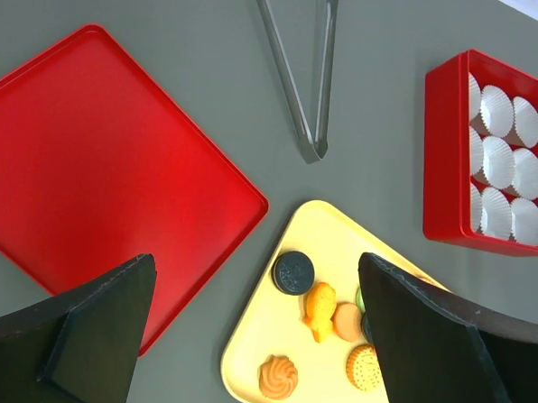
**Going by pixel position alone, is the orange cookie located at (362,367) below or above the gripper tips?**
Below.

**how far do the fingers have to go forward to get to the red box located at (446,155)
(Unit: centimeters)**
26.7cm.

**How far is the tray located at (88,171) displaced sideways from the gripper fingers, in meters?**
0.151m left.

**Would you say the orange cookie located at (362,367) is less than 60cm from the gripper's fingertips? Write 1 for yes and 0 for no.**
1

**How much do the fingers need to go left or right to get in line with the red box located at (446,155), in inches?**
9.5in right.

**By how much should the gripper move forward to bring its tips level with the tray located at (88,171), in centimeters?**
15.1cm.

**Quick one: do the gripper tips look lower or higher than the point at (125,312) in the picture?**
Higher.

